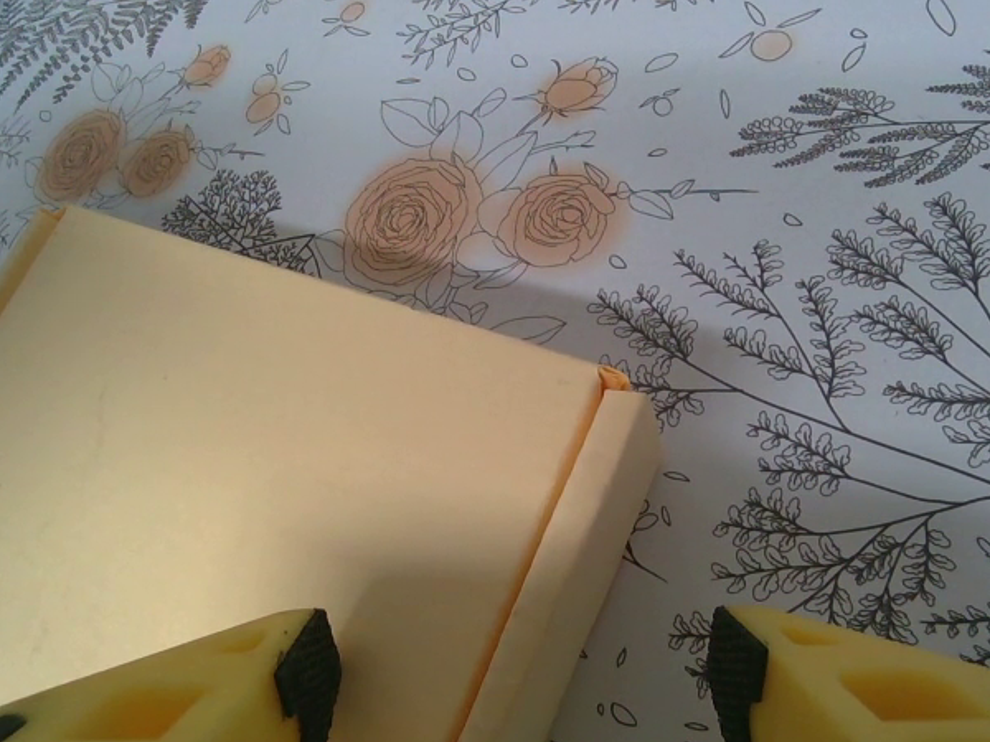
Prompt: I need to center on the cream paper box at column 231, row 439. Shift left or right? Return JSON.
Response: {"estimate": "left"}

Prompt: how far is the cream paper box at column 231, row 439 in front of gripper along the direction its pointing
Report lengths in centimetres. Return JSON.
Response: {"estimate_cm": 3.0}

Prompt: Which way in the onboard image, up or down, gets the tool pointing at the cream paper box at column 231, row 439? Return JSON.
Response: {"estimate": "up"}

